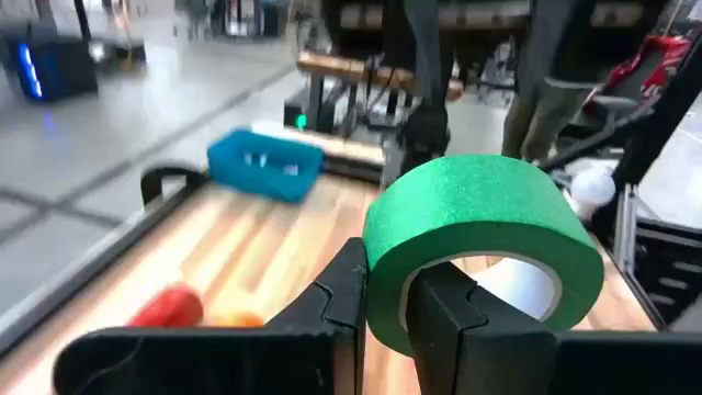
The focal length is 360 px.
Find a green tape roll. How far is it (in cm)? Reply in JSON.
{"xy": [476, 204], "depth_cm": 8.1}
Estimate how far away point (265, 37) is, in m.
5.160
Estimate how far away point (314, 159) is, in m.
0.666
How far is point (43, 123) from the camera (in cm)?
266.1
